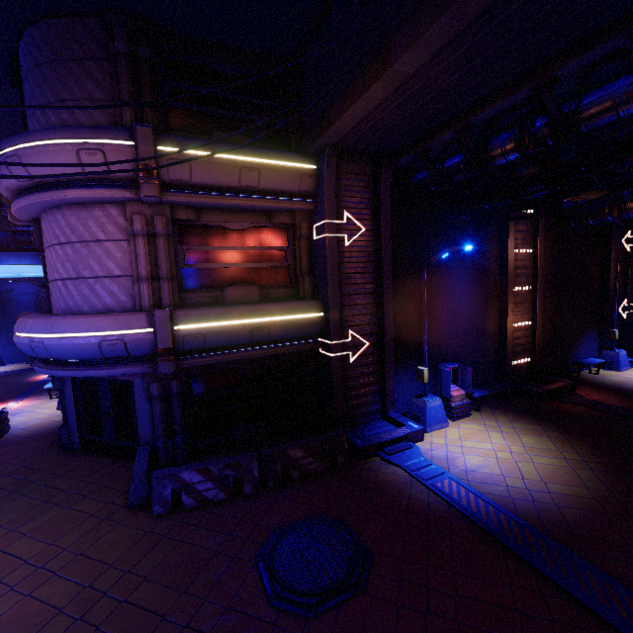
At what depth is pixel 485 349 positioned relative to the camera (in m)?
14.0

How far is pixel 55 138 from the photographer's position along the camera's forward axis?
7.59m

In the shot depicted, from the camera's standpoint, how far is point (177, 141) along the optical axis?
838 cm

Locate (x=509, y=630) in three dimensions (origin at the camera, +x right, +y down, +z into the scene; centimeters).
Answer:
(285, 463, 467)

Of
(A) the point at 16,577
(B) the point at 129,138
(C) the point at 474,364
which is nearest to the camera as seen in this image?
(A) the point at 16,577

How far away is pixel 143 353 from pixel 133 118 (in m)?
6.27

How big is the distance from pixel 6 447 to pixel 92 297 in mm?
7311

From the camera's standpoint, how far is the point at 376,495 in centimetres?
777

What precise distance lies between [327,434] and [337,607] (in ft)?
13.9

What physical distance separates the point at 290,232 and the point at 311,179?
6.17 ft

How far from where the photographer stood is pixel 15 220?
10070 millimetres

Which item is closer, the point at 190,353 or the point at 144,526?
the point at 144,526

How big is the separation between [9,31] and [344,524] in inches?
617

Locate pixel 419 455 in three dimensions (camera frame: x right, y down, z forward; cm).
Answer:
(303, 407, 927)

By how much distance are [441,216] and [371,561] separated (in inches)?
430

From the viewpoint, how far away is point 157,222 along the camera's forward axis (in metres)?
8.80

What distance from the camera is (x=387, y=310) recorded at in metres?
11.1

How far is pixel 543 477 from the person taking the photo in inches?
320

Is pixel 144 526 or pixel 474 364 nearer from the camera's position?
pixel 144 526

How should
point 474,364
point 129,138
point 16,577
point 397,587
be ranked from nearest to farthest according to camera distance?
point 397,587, point 16,577, point 129,138, point 474,364

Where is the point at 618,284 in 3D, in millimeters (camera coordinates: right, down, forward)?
(17334, -1844, 18156)

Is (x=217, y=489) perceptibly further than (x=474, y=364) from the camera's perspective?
No

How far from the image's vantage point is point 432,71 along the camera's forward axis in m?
6.30
